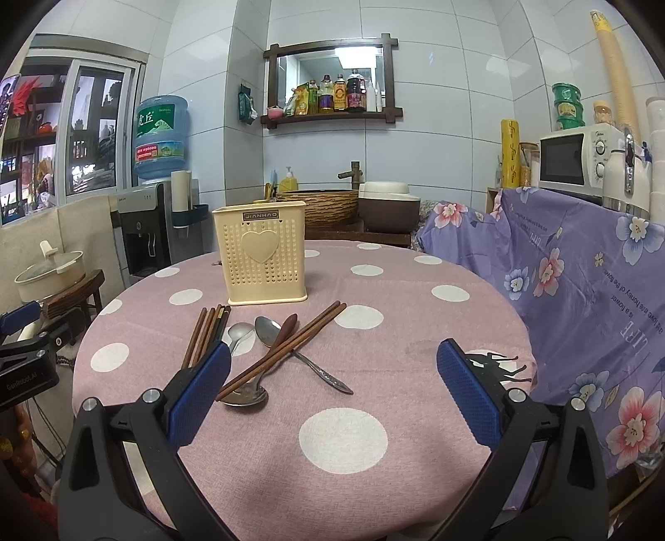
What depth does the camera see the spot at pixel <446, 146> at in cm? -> 116.3 centimeters, roughly.
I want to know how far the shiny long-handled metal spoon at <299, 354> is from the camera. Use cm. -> Roughly 27.5 centimeters from the viewpoint.
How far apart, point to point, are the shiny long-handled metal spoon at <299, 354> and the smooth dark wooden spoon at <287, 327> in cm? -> About 4.9 centimeters apart.
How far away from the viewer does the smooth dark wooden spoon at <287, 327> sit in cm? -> About 31.4 centimeters.
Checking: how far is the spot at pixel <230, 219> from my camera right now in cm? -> Looks like 34.9 centimeters.
